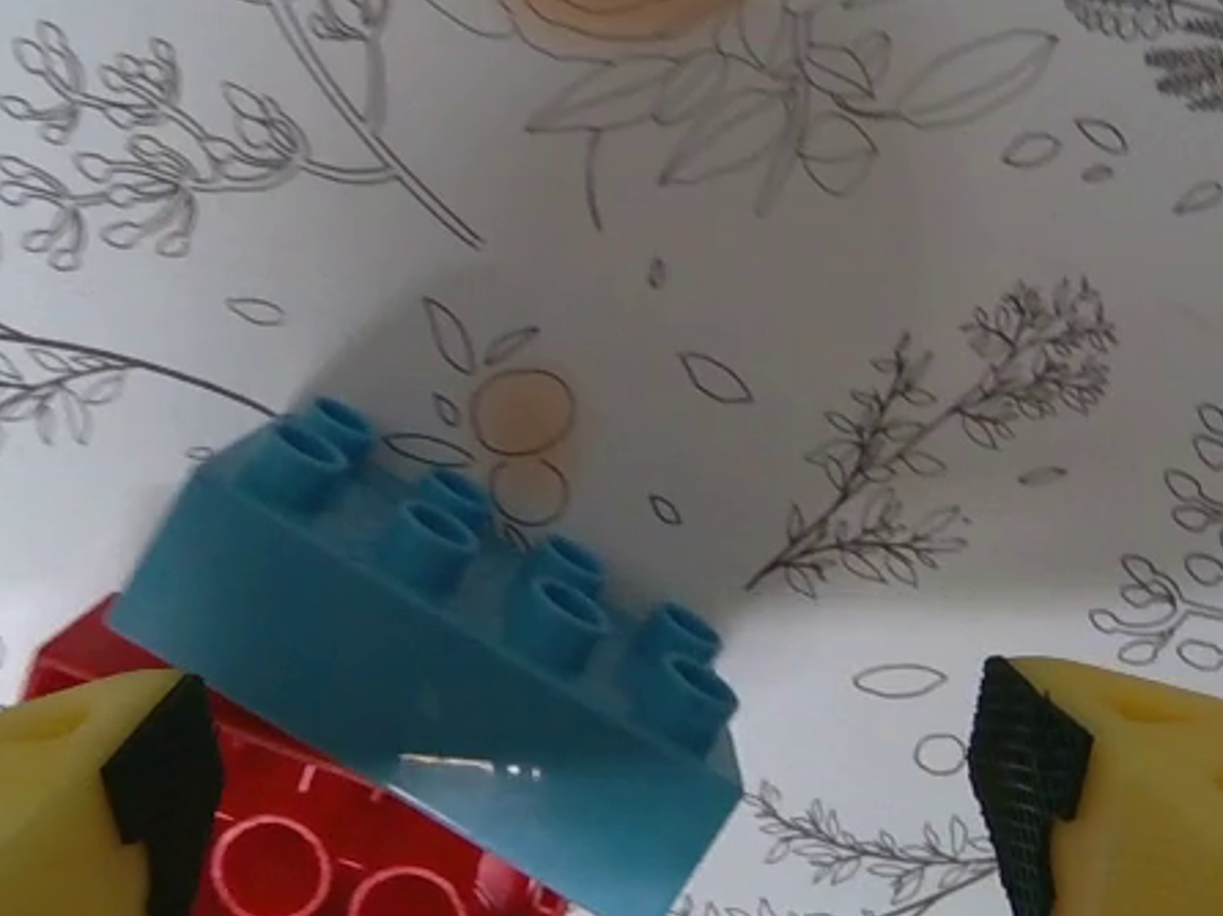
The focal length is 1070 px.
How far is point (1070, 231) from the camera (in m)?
0.13
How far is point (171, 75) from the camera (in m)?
0.13
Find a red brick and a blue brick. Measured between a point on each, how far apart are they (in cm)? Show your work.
Red brick: pixel (330, 857), depth ≈ 11.7 cm
Blue brick: pixel (451, 607), depth ≈ 10.8 cm
Gap across the image ≈ 3.4 cm
Depth gap = 11.7 − 10.8 = 0.9 cm
Total distance = √(gap across the image² + depth gap²) = √(3.4² + 0.9²) = 3.5 cm
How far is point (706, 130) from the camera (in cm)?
13.1
